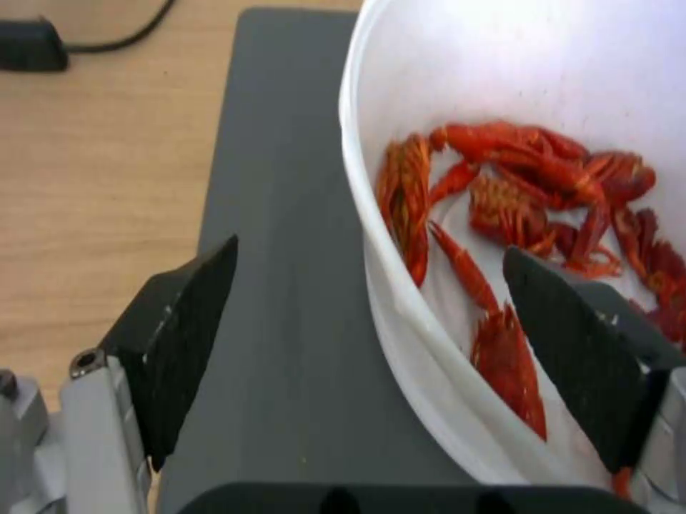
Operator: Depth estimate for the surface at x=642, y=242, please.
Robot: 20.5 cm.
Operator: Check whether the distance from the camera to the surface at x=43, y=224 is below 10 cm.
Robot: No.
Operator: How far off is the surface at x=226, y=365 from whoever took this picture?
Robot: 18.6 cm.
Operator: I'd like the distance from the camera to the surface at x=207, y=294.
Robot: 11.1 cm.
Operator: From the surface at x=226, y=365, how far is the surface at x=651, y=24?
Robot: 27.7 cm.
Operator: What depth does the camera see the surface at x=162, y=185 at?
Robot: 23.7 cm.
